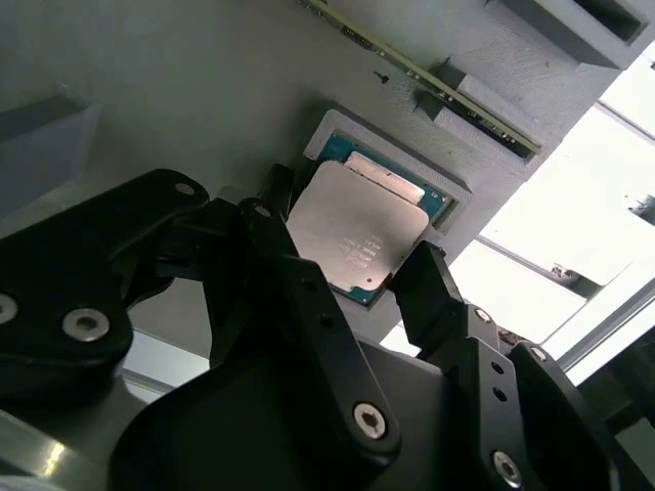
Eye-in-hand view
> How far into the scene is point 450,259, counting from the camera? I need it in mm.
163 mm
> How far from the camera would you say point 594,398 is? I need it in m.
1.367 m
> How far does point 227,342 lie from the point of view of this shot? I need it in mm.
100 mm
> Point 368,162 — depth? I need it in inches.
5.2 in
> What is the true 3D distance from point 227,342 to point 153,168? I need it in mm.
81 mm
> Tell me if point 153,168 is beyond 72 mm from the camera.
yep
